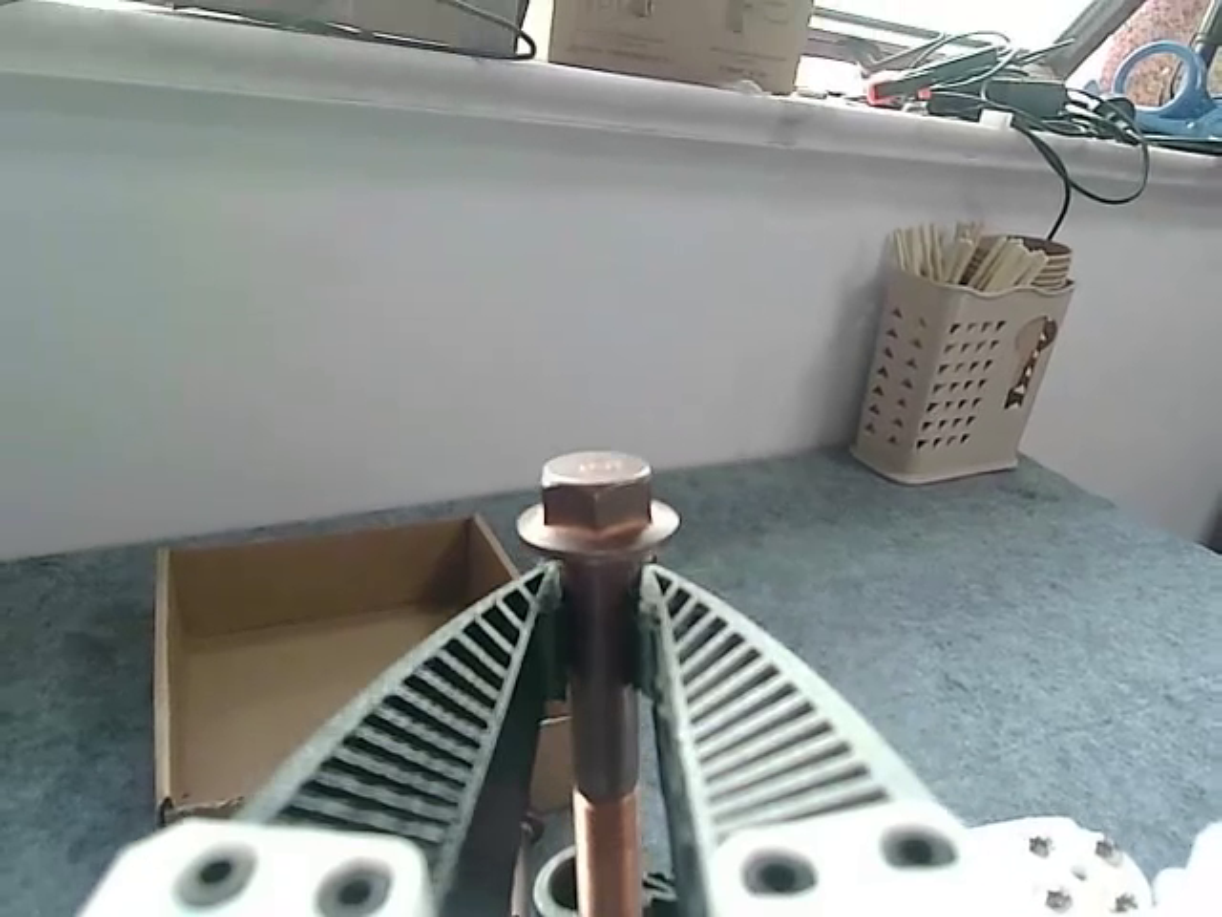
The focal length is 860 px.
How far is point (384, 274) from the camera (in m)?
0.48
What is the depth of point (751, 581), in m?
0.52
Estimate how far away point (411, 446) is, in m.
0.53
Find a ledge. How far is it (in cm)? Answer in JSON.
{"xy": [384, 86], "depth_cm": 42.4}
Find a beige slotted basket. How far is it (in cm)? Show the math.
Position in the image: (959, 352)
Endpoints: (940, 478), (978, 291)
Apparent size = √((978 - 940)² + (478 - 291)²) = 191 px
Real size ≈ 15.2 cm
Distance from the camera = focal length × real size / apparent size = 860 × 15.2 / 191 = 68.4 cm
